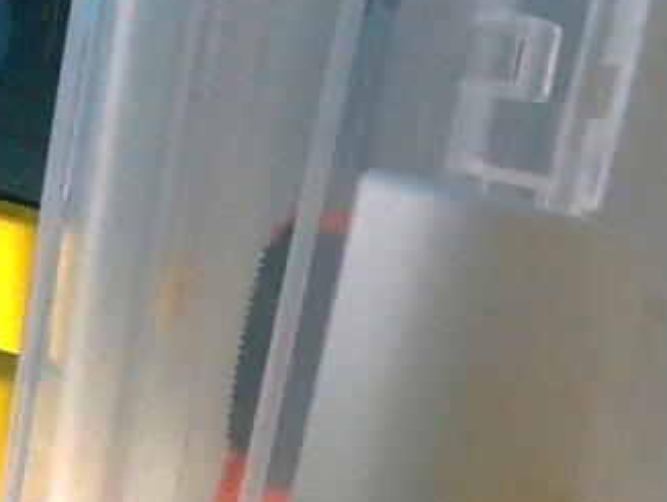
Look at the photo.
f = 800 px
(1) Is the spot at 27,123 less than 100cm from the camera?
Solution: yep
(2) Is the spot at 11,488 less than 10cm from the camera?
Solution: nope
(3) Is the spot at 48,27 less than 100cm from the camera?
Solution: yep
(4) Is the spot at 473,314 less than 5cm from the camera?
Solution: nope
